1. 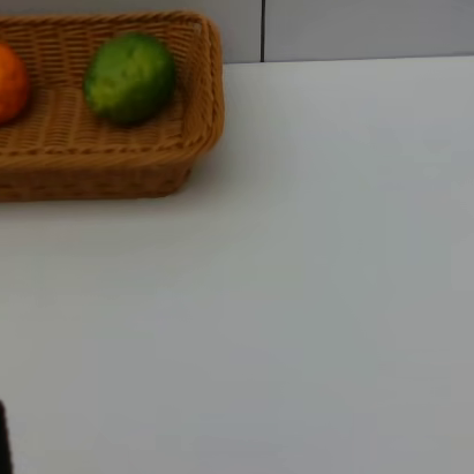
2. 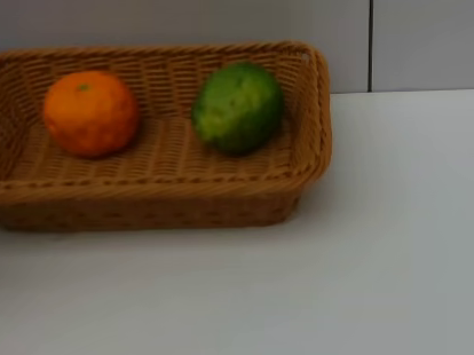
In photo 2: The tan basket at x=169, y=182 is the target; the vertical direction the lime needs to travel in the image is down.
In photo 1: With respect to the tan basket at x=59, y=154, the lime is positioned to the right in the frame.
